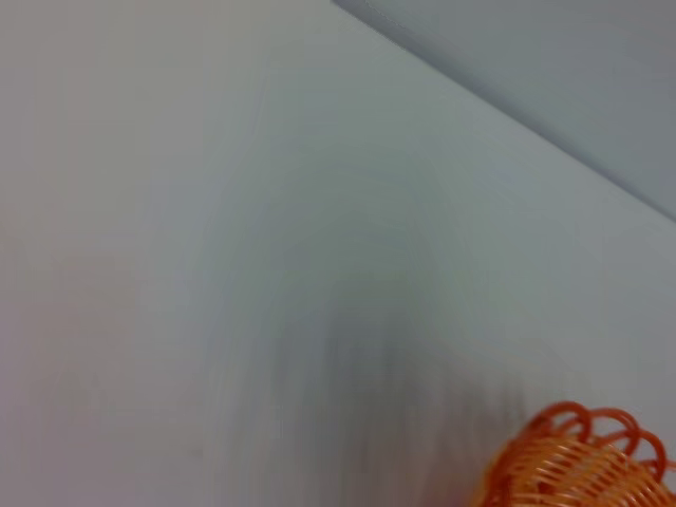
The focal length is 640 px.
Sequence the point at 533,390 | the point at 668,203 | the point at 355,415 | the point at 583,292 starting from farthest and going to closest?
the point at 668,203 > the point at 583,292 > the point at 533,390 > the point at 355,415

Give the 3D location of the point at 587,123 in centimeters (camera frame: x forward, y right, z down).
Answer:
(38.8, 15.3, -8.0)

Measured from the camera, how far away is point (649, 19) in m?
0.317

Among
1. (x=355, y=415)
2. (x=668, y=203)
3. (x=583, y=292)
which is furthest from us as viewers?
(x=668, y=203)

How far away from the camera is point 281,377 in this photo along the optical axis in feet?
0.716

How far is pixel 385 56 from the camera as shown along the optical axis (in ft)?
1.049

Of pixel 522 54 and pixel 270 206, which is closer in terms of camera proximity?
pixel 270 206

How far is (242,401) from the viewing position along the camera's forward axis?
207 mm

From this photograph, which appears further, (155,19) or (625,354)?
(625,354)

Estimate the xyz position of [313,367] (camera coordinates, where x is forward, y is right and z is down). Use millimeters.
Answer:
(227, -6, 39)

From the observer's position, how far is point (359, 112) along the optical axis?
292 millimetres

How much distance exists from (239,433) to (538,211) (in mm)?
216

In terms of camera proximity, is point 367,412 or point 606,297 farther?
point 606,297

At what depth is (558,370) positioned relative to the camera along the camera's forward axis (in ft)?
1.004

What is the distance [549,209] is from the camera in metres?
0.354

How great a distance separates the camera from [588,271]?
0.355 metres

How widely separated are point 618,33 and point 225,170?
0.220 meters

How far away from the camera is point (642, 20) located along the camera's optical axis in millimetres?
318

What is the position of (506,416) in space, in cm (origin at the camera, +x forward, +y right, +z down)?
(27.4, 7.4, 6.8)

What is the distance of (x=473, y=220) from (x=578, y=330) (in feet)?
0.263

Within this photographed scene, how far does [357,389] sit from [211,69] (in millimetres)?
134

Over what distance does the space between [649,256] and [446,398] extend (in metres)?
0.217

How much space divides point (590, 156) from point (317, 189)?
0.755ft
